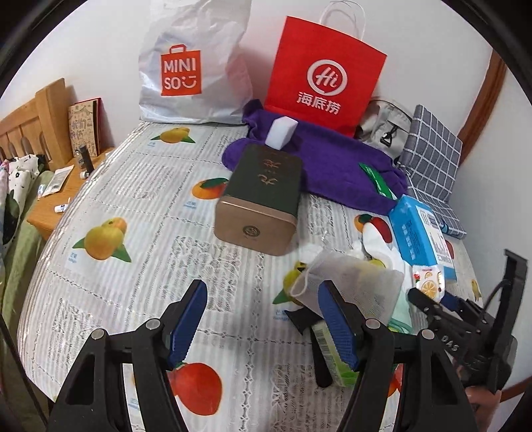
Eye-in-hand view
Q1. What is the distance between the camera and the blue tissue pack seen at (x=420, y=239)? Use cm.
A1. 24.0 centimeters

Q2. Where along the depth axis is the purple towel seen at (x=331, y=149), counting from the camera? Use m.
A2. 0.418 meters

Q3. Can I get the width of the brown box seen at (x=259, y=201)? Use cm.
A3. 7.3 centimeters

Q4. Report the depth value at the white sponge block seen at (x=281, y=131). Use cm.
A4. 31.6 centimeters

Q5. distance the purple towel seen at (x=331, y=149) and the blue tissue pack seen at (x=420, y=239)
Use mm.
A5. 278 millimeters

